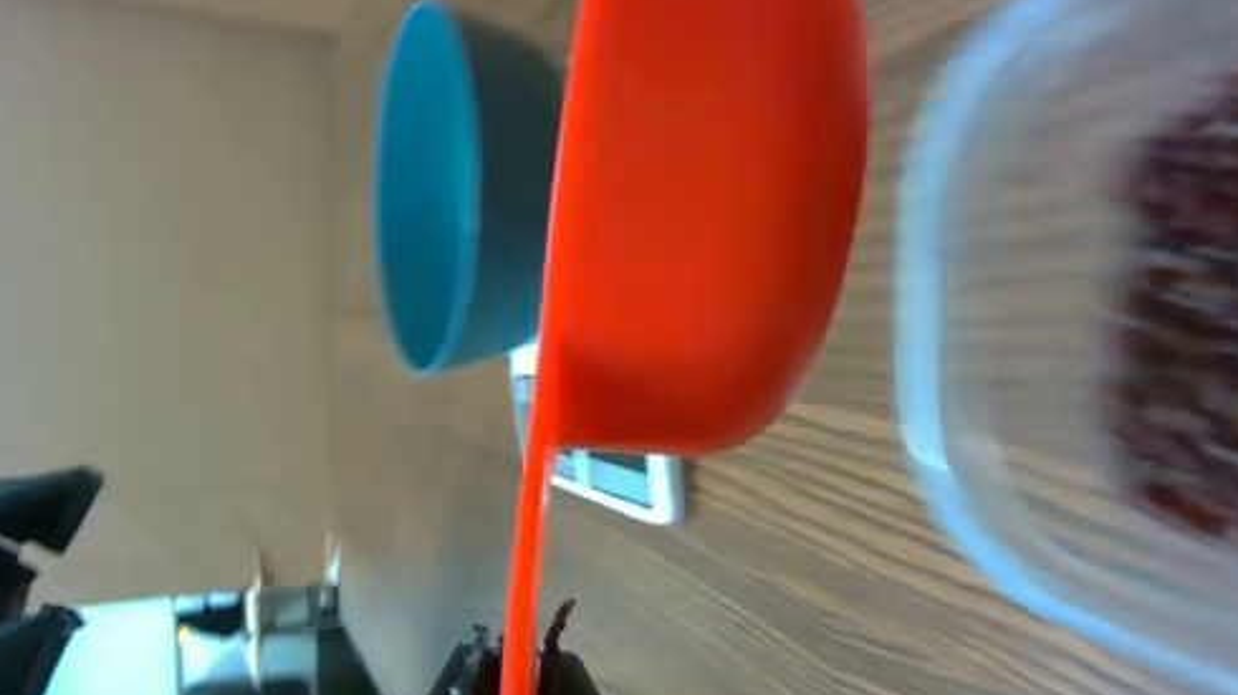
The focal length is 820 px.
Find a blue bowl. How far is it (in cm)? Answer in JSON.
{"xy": [496, 188], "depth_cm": 31.0}
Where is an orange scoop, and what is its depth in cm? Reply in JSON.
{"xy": [713, 130], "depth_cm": 7.8}
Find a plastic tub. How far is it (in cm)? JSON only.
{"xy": [1158, 13], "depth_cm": 18.7}
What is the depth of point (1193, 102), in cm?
18.1
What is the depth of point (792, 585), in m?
0.31
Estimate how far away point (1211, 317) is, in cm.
17.8
